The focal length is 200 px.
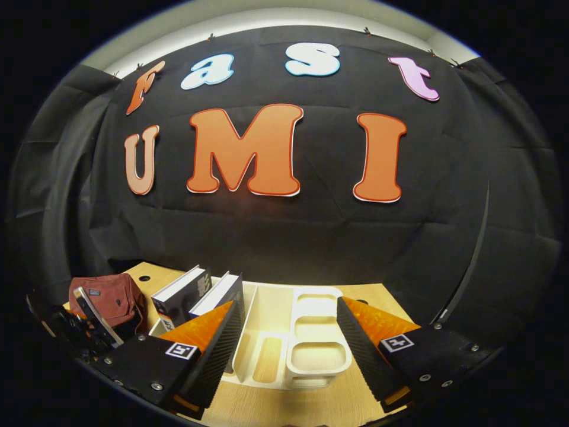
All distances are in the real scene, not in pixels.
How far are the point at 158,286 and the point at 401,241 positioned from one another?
898mm

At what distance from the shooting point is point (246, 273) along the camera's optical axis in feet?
2.13

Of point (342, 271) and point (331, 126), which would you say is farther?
point (342, 271)

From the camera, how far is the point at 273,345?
0.35m

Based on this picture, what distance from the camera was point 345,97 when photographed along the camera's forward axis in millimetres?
432

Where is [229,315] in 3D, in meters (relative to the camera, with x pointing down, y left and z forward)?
(0.083, 0.040, 0.114)

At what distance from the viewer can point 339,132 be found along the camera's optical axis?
0.45 metres

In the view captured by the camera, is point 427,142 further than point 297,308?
Yes

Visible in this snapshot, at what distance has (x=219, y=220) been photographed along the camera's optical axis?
572mm

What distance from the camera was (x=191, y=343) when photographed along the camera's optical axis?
71 millimetres

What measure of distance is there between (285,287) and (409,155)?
1.720 ft

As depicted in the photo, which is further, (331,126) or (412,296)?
(412,296)

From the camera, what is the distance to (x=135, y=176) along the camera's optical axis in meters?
0.56

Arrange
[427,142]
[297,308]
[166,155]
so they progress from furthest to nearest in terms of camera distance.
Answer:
[166,155] → [427,142] → [297,308]

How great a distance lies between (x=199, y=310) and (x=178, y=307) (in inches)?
1.62

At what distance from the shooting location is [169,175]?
21.35 inches

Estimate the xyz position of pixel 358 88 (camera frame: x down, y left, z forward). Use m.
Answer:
(-0.432, -0.227, 0.422)

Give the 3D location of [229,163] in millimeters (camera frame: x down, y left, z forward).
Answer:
(-162, 156, 504)

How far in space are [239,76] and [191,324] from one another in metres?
0.70

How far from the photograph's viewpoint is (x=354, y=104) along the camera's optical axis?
43.2 centimetres

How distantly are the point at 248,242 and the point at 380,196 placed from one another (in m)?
0.43

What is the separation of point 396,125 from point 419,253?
0.49 m

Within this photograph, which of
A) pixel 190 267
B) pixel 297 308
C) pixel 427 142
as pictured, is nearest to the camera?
pixel 297 308
